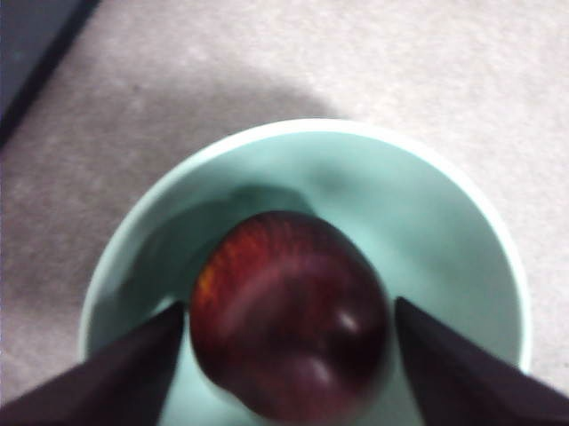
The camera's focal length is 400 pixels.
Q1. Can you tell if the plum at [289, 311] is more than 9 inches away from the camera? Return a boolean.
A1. false

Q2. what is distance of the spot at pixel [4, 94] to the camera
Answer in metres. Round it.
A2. 0.14

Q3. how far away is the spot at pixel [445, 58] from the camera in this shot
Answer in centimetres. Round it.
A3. 17

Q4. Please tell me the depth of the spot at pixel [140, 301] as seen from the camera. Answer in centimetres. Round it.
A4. 12

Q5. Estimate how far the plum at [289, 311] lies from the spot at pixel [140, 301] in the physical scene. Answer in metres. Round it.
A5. 0.05

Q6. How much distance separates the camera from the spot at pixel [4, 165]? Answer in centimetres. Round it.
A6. 15

